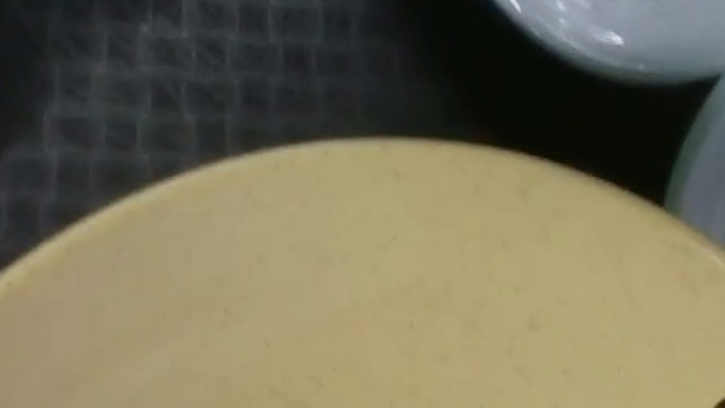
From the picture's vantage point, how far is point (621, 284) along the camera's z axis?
23.8 centimetres

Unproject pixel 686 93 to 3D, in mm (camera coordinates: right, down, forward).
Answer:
(85, -29, 329)

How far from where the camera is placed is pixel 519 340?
0.249m

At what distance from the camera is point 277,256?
0.227 m

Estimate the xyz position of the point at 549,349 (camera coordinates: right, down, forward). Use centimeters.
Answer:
(3.7, 2.9, 24.9)

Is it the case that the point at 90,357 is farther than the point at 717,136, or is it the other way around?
the point at 717,136

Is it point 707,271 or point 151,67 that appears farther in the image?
point 151,67

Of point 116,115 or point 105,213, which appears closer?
point 105,213

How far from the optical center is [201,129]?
294 millimetres

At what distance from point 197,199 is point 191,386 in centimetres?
4.2

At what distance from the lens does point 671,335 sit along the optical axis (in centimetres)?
24.1

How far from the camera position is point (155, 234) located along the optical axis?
212 mm

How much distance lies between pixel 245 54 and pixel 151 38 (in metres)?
0.023

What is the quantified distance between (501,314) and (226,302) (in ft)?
0.180

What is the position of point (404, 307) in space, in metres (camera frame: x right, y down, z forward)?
(0.008, 0.020, 0.243)

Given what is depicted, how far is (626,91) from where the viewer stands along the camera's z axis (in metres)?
0.325

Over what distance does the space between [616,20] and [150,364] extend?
154 millimetres

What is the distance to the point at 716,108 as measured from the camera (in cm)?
29.7

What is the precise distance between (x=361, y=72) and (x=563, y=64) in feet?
0.177

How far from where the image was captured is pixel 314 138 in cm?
30.1

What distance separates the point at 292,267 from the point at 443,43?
0.105 metres
